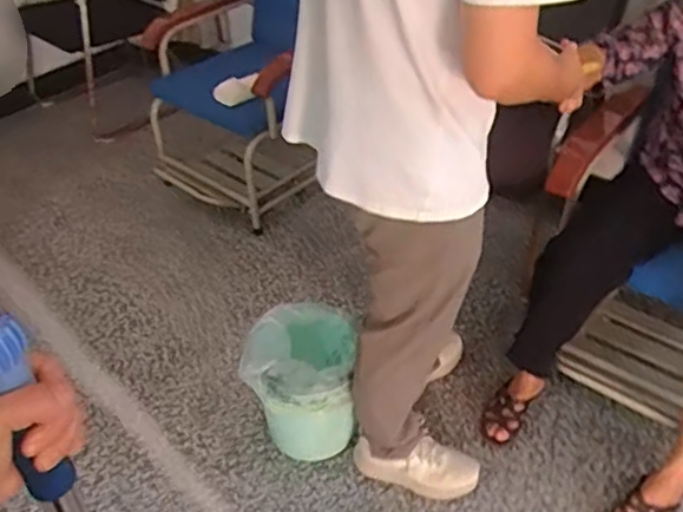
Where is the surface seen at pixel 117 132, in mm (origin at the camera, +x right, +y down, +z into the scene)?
(-875, -481, 2698)

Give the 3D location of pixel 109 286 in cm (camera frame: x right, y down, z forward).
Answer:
(-70.2, 9.1, 208.8)

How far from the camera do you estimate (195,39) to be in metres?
2.514

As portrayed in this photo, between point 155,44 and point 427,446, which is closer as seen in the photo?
point 427,446

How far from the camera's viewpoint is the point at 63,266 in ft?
7.090

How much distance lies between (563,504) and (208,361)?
3.035 ft

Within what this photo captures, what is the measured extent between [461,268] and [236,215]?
1.245 m

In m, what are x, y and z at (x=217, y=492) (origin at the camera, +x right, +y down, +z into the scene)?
(-0.273, 0.521, 1.526)

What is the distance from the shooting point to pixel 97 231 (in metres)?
2.227

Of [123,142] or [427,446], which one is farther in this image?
[123,142]

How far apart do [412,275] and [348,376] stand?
375mm

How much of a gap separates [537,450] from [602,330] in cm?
38.2

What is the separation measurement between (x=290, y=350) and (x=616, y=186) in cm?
79.9

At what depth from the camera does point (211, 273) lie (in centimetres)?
211.5

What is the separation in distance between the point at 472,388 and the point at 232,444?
23.41 inches

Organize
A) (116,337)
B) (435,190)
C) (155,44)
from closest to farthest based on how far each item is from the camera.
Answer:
(435,190) < (116,337) < (155,44)

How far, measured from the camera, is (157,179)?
2.401 m

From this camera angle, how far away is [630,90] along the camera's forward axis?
1738 mm

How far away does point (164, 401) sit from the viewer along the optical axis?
171.5 cm

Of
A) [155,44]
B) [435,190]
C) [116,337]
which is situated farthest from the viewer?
[155,44]

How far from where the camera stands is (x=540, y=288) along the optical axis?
153.6 cm

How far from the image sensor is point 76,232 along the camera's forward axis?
2231 millimetres

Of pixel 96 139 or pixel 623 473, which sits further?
pixel 96 139
